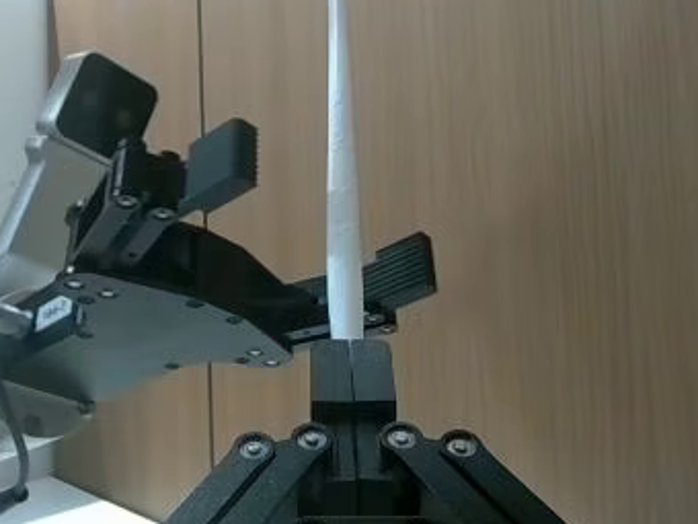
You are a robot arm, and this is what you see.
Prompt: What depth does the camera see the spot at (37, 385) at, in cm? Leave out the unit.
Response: 28.8

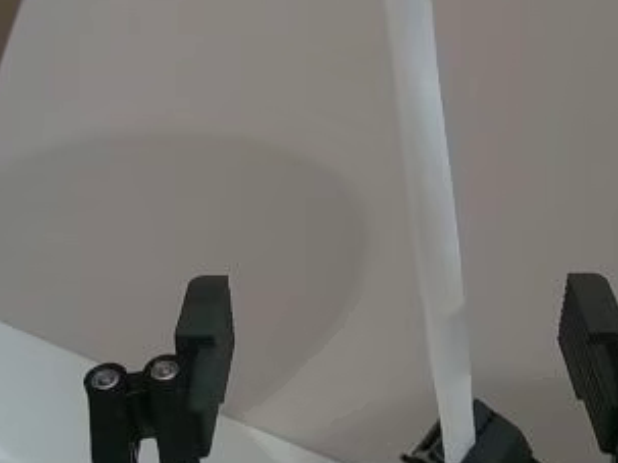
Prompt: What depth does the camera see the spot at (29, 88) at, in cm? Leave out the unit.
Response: 67.8

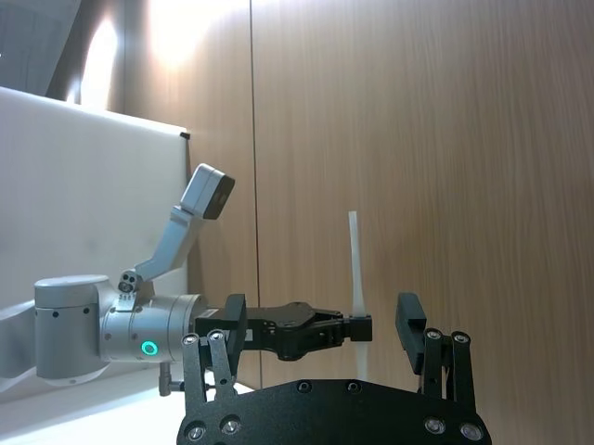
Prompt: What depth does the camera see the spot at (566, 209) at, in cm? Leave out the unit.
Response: 38.6

